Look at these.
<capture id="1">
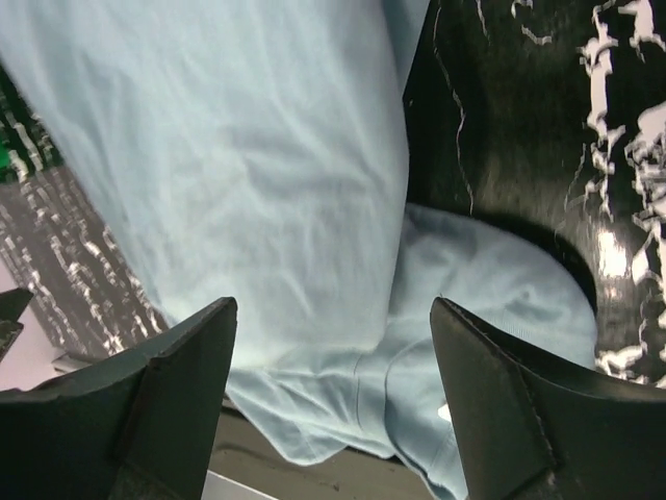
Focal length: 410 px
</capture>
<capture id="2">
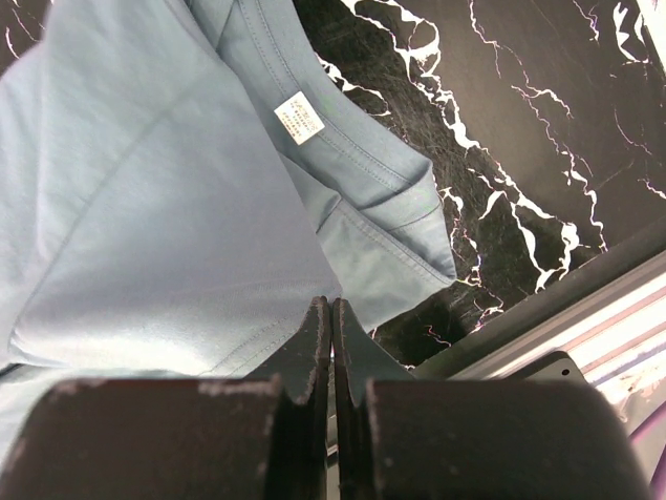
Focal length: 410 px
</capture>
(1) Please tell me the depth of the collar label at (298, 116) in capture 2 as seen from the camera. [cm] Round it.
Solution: The depth is 25 cm.
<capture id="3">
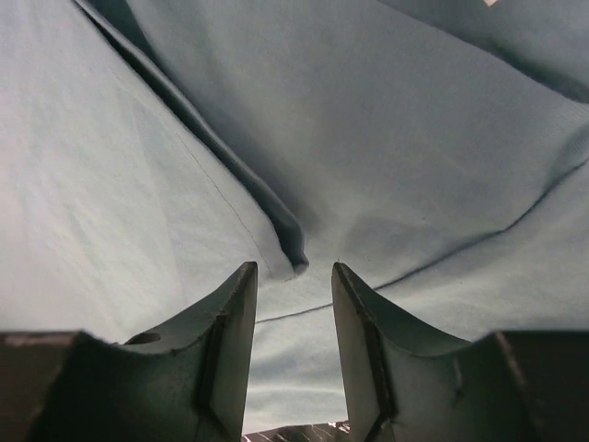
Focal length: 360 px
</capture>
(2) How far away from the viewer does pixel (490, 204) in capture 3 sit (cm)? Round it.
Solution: It's 12 cm away.
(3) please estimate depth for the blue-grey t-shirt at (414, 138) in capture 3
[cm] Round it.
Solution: The depth is 12 cm.
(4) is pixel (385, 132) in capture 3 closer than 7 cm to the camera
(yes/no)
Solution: no
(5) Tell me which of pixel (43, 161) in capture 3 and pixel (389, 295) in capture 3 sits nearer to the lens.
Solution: Pixel (389, 295) in capture 3, by the look of it.
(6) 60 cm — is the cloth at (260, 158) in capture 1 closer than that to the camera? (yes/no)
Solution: yes
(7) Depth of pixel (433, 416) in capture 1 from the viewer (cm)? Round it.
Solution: 29 cm from the camera.
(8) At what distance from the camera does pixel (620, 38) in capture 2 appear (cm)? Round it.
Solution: Around 24 cm.
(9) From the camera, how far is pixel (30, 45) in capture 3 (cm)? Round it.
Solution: 17 cm, roughly.
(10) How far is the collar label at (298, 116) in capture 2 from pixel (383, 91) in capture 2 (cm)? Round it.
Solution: About 5 cm apart.
